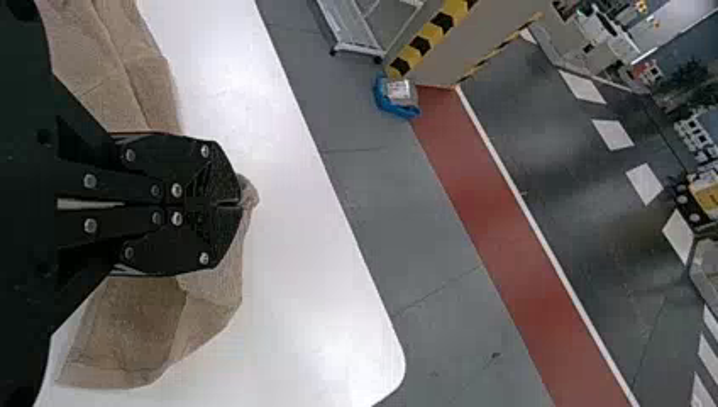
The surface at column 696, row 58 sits 10.0 metres from the camera.
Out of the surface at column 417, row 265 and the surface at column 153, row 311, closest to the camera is the surface at column 153, row 311.
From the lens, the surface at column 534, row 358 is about 2.0 metres away.
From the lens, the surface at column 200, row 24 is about 0.6 metres away.
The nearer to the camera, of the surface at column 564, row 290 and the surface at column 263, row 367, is the surface at column 263, row 367.
